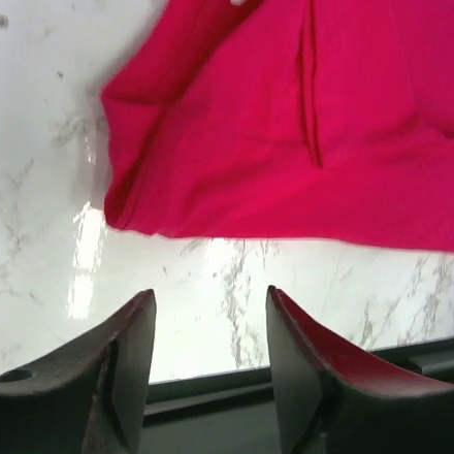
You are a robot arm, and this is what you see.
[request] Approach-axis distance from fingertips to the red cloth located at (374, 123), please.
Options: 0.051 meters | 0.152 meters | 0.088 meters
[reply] 0.152 meters
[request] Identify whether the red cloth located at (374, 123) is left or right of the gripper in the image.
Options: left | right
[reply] right
